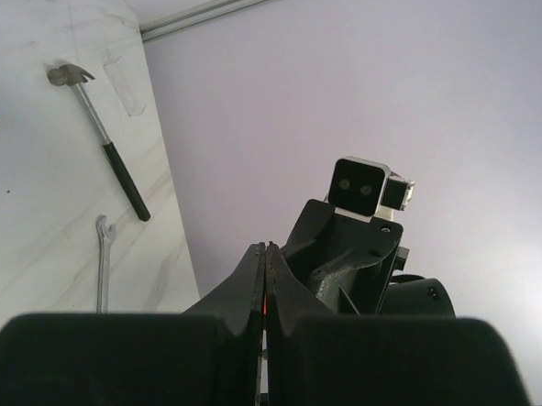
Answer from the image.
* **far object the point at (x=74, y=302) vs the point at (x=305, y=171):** point at (x=305, y=171)
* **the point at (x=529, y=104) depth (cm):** 73.2
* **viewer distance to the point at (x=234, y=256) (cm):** 77.8
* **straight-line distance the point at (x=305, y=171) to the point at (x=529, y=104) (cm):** 47.3
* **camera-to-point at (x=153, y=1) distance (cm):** 74.6
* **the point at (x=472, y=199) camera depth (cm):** 75.6
